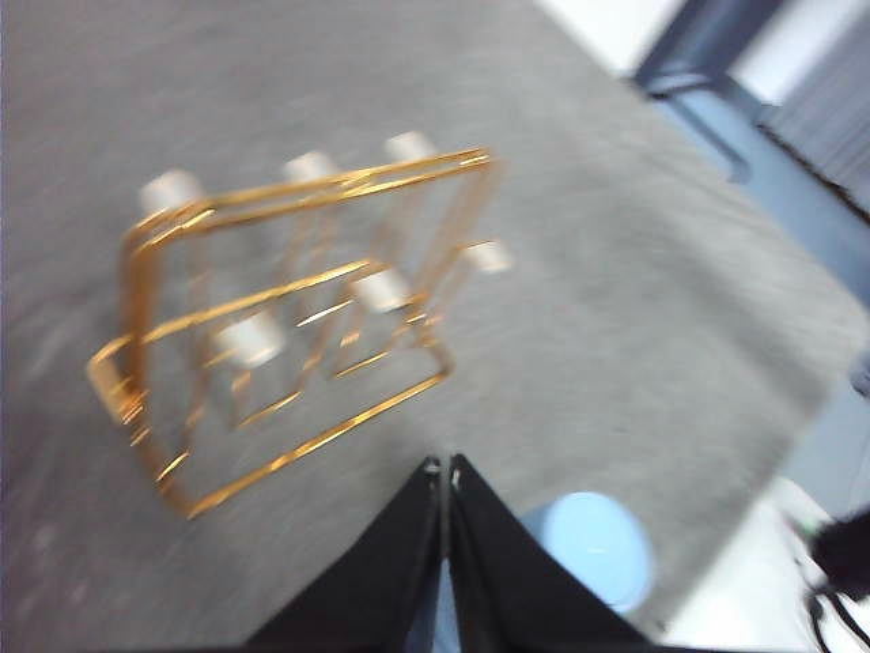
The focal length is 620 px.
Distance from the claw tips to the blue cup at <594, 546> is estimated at 20.6 cm.
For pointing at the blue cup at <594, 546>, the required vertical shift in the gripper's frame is down.
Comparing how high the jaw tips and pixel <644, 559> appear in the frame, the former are higher.
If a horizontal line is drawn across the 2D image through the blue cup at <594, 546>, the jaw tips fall above it.
